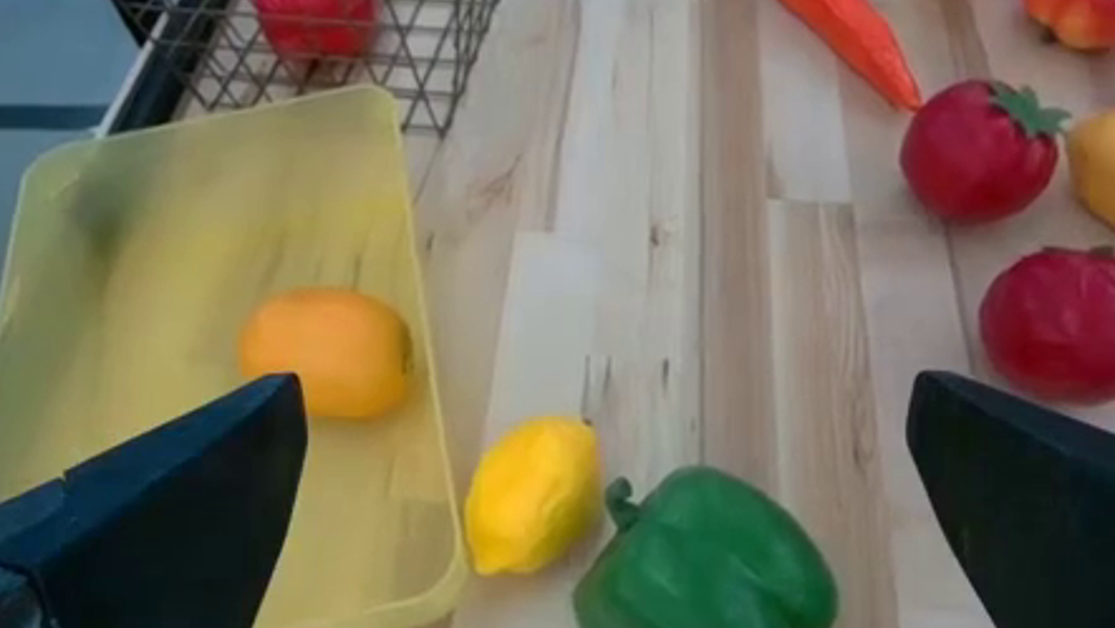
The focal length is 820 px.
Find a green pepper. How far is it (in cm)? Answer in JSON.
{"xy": [710, 586], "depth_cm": 26.4}
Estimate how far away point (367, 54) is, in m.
0.524
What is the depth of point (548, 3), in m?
0.539
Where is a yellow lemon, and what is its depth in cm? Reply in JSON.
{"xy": [531, 493], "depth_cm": 31.3}
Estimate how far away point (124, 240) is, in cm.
44.6
